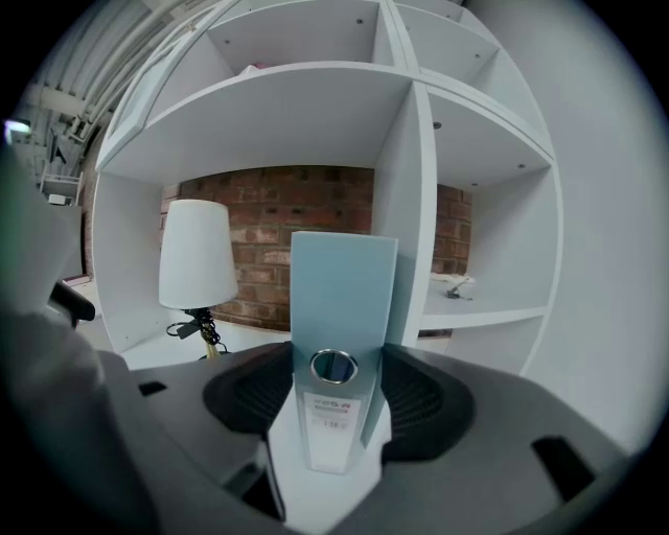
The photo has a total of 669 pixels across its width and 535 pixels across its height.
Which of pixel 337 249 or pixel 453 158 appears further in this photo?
pixel 453 158

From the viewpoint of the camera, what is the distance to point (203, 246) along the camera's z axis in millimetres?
206

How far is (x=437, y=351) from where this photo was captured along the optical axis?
0.383m

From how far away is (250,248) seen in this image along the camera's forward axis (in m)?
0.435

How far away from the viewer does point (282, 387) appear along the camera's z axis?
7.7cm

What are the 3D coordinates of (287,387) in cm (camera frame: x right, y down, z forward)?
(-3.2, 7.6, 8.3)

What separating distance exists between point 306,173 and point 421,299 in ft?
1.408

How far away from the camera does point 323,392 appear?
0.323ft

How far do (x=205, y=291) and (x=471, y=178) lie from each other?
550 mm

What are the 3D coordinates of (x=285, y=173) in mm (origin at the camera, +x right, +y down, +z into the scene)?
(-148, -268, 401)

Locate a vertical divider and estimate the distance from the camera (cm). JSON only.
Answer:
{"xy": [402, 209], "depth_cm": 16.1}

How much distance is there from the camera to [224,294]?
9.38 inches

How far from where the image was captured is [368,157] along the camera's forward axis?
288mm

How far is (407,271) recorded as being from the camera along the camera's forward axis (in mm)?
144

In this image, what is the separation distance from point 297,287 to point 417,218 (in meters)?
0.114

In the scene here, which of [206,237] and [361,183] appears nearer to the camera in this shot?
[206,237]

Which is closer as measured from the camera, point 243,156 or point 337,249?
point 337,249

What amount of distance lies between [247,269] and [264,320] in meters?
0.172
